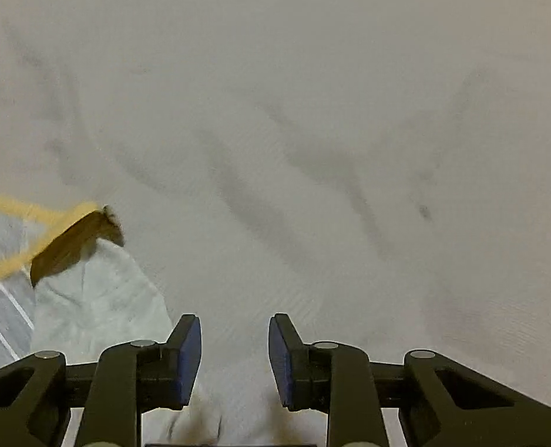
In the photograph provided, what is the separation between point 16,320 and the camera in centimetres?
20.4

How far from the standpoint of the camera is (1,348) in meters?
0.194

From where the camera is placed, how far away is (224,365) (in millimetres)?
198

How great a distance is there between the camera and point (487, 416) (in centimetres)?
6.1

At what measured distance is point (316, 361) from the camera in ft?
0.335

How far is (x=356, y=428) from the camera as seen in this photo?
65 millimetres
